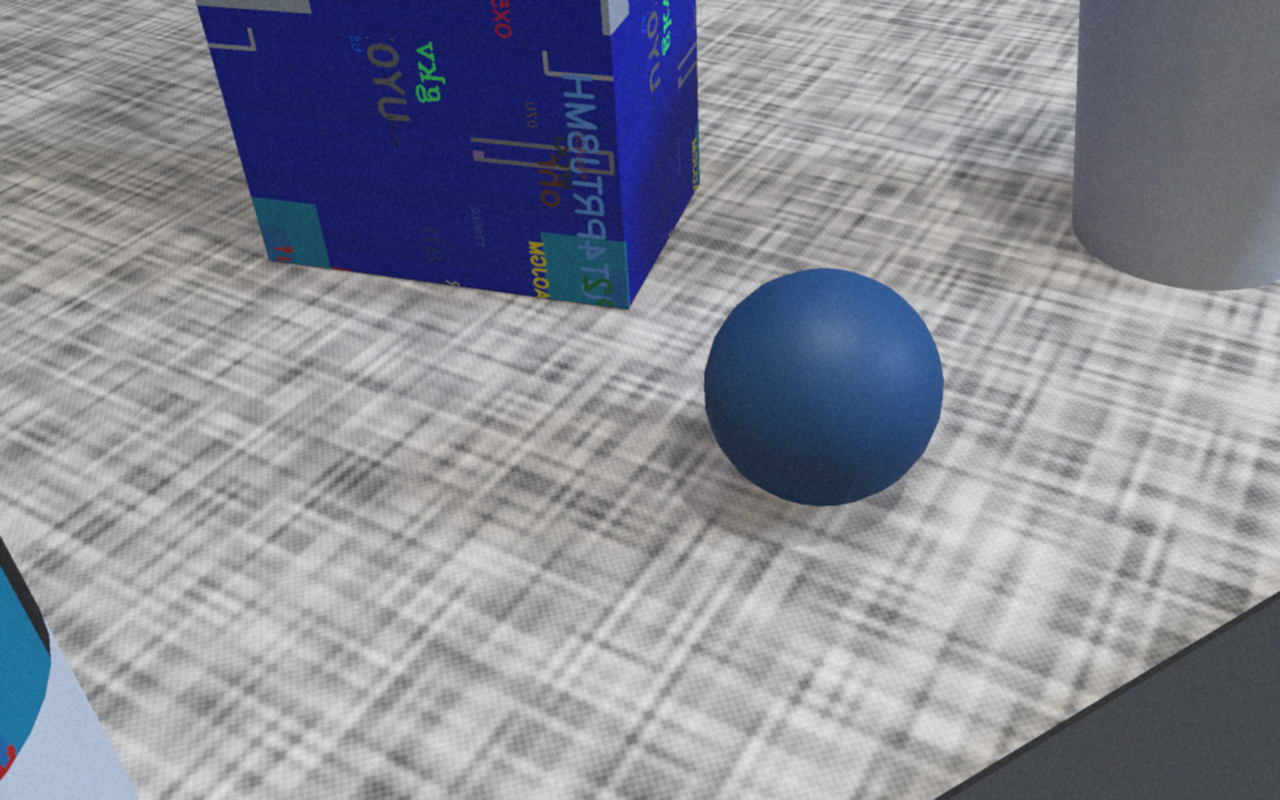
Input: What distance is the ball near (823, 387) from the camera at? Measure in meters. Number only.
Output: 0.195
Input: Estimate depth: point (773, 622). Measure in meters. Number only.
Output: 0.201
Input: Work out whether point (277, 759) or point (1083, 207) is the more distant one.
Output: point (1083, 207)
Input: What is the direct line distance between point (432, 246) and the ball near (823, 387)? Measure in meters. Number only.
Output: 0.123
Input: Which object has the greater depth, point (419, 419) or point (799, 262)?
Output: point (799, 262)
